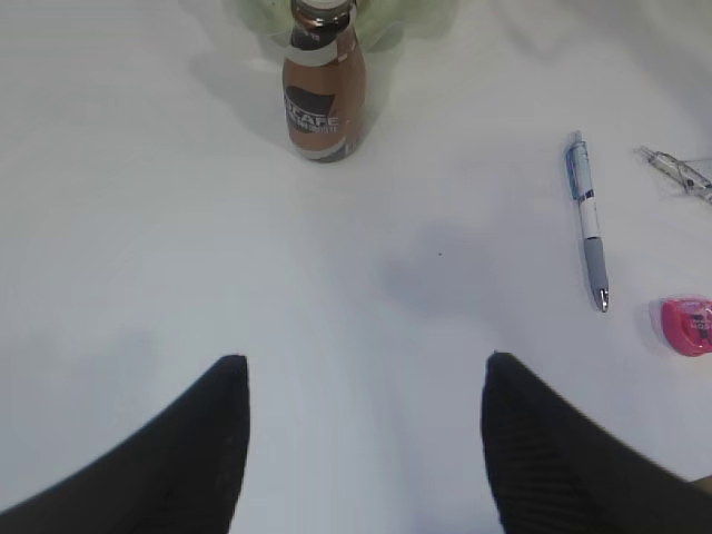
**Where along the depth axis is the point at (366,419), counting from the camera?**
about 0.365 m

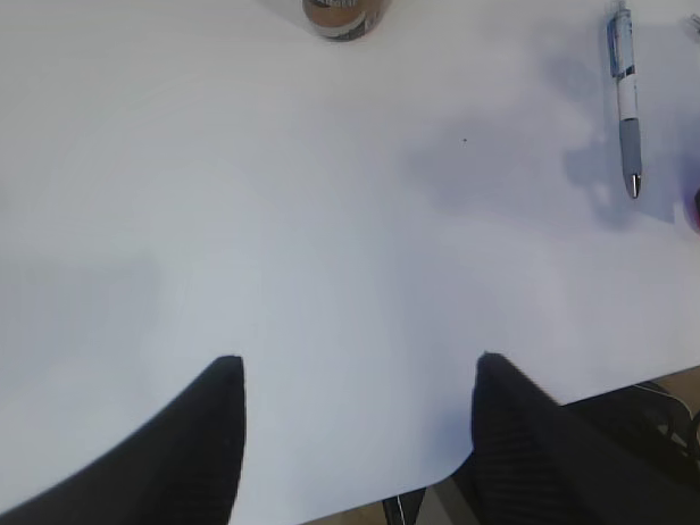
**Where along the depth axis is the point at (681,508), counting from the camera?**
about 0.068 m

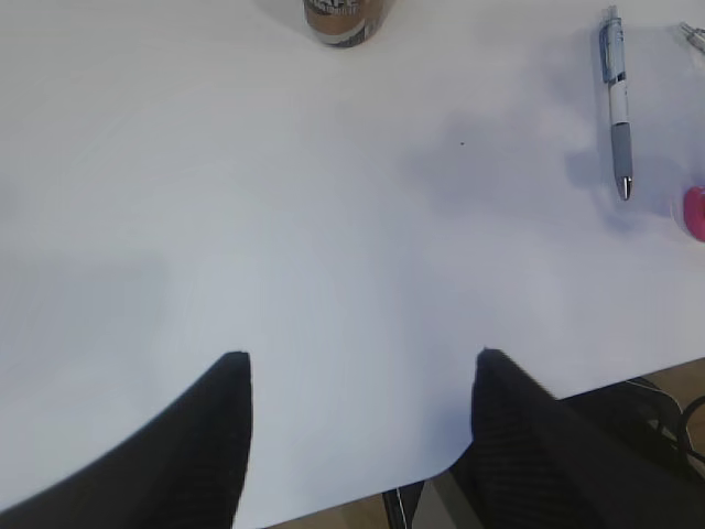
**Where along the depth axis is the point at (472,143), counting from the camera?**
about 0.401 m

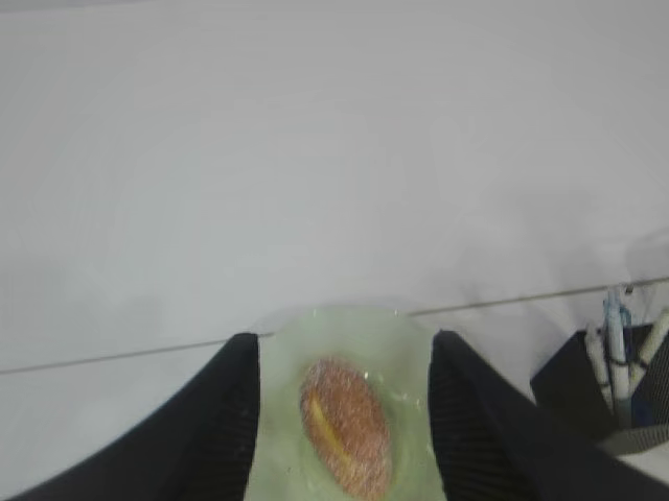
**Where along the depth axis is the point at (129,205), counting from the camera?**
about 0.569 m

